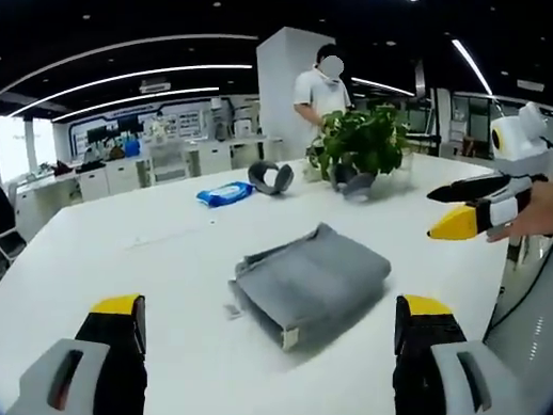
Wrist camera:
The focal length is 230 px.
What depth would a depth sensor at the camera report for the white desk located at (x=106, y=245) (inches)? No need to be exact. 18 inches
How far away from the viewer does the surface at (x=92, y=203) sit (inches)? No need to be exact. 31 inches
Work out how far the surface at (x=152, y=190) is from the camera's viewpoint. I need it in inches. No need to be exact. 36 inches
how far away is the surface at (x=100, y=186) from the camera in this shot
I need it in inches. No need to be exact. 81 inches
